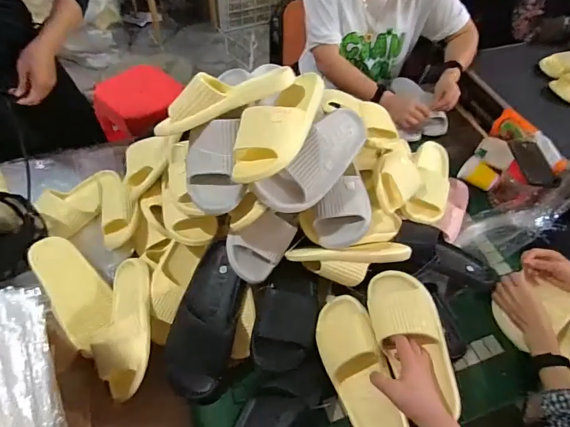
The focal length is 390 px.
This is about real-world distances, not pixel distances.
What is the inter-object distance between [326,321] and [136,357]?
34.3cm

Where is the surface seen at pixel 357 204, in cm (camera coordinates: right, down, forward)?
(13.4, -1.5, 71.7)

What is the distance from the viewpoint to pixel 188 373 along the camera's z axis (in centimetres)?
69.6

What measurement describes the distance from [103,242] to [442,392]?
0.76m

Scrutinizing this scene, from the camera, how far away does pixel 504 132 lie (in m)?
1.19

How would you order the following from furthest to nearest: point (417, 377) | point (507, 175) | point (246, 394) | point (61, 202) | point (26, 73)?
point (507, 175) → point (61, 202) → point (26, 73) → point (246, 394) → point (417, 377)

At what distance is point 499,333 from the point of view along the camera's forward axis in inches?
32.91

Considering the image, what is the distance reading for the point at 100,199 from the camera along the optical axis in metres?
0.95

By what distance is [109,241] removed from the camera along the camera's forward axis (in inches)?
34.50

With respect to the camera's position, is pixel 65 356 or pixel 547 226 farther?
pixel 547 226

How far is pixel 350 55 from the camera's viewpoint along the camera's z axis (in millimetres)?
1312

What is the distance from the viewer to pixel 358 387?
2.099 feet

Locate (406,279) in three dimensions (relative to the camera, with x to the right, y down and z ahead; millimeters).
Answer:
(219, 119, 692)

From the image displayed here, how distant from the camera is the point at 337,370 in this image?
0.65 meters

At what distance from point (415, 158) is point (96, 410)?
90.3 cm

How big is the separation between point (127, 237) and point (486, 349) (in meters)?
0.82

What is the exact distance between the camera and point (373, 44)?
4.255 feet

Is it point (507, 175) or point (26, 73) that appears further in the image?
point (507, 175)

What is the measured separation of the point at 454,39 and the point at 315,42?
0.51m

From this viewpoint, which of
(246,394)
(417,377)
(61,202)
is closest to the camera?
(417,377)

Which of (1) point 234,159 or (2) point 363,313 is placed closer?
(1) point 234,159

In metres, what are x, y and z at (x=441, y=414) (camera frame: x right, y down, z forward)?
(0.211, 0.271, 0.513)

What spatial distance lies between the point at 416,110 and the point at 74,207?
984mm
